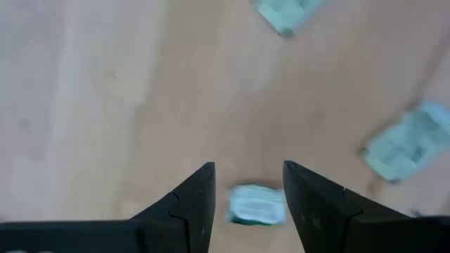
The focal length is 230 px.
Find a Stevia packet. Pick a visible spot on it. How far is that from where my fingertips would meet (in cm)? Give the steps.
Where the fingertips would meet: at (248, 168), depth ≈ 11.0 cm
Stevia packet: at (256, 204), depth ≈ 17.9 cm
Ahead = object depth − fingertip depth = 17.9 − 11.0 = 6.9 cm
Right of the fingertips ≈ 1.3 cm
Down from the fingertips ≈ 4.1 cm
Total distance = √(ahead² + right² + down²) = √(6.9² + 1.3² + 4.1²) = 8.1 cm
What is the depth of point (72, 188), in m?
0.221
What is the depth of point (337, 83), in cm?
15.5
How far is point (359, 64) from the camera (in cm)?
15.1
